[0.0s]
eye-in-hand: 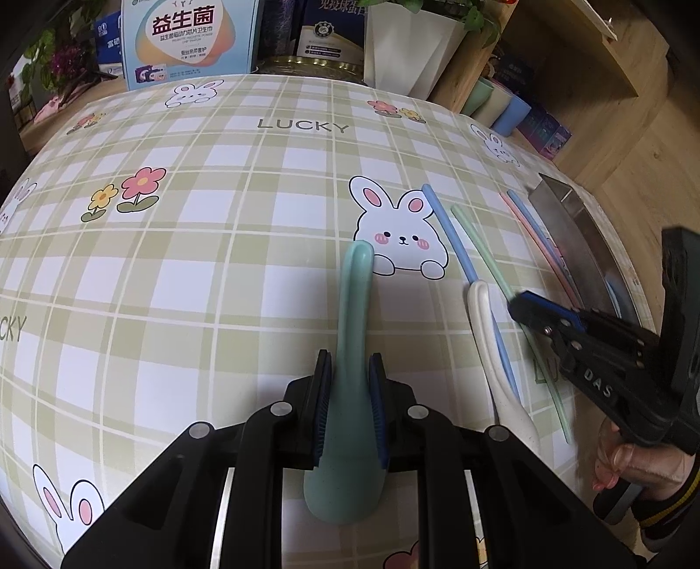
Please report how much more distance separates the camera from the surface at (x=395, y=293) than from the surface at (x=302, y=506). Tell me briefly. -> Roughly 6.6 cm.
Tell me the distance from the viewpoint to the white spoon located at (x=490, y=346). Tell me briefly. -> About 15.0 cm from the camera.
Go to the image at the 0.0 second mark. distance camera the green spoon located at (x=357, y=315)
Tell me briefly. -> 14.3 cm or so.
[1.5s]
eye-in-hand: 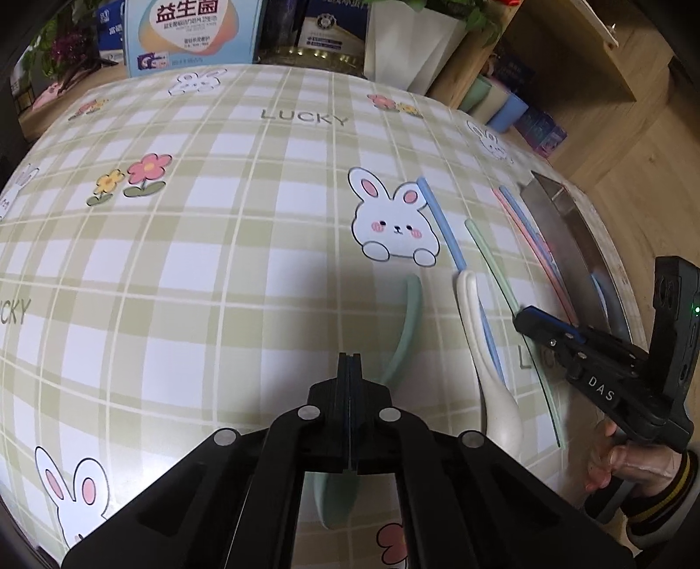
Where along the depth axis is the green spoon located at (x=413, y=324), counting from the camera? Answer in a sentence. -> Its depth is about 16.3 cm.
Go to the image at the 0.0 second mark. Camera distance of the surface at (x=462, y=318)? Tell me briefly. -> 16.3 cm from the camera.
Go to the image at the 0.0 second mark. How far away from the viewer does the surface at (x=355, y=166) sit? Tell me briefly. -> Roughly 21.1 cm from the viewpoint.
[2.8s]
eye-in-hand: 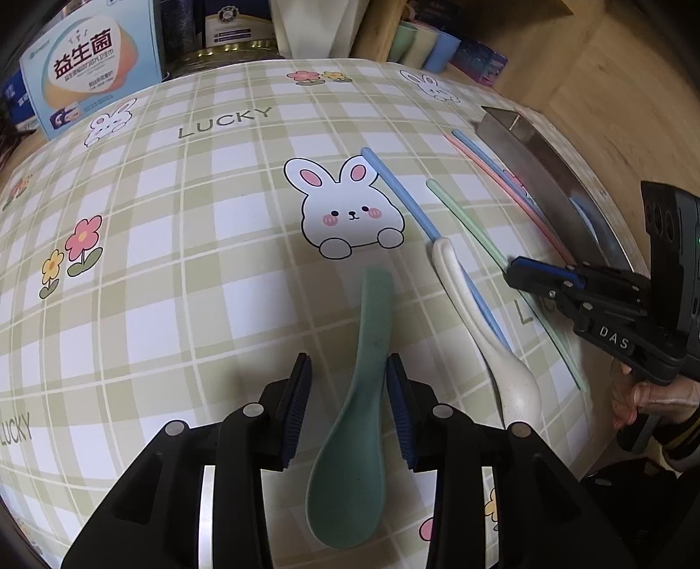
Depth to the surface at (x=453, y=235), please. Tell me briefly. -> About 18.5 cm from the camera.
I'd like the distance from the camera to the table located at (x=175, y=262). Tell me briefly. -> Close to 13.6 cm.
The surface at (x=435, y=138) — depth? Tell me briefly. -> Roughly 24.0 cm from the viewpoint.
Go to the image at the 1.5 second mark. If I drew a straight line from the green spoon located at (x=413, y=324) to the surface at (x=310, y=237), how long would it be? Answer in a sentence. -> That's roughly 8.5 cm.
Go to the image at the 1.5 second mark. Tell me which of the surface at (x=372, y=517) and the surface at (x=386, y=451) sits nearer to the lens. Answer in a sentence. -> The surface at (x=386, y=451) is in front.
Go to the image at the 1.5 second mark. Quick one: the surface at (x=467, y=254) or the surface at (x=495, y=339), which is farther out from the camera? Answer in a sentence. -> The surface at (x=467, y=254), it's more distant.
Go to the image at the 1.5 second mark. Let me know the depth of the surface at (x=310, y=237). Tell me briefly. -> 17.0 cm, roughly.
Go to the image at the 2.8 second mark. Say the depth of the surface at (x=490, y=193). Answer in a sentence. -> I'd say 22.1 cm.
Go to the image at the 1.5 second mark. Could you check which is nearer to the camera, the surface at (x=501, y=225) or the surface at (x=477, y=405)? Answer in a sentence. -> The nearer one is the surface at (x=477, y=405).
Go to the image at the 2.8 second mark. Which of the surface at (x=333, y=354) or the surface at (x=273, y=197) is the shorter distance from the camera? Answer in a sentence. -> The surface at (x=333, y=354) is closest.
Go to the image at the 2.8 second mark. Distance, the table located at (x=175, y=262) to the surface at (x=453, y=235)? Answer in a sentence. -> I'd say 18.8 cm.
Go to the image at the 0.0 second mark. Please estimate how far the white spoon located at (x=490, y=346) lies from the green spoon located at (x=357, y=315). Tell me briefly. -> Straight line: 8.7 cm.
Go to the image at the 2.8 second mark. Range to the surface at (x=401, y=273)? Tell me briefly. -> Roughly 16.2 cm from the viewpoint.
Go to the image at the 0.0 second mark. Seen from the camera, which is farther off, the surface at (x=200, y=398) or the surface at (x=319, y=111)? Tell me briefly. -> Looks like the surface at (x=319, y=111).
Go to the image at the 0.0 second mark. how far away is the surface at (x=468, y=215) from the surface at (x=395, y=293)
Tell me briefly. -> Looks like 12.2 cm.
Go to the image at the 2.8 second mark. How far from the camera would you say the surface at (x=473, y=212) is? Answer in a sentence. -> That's 20.1 cm.
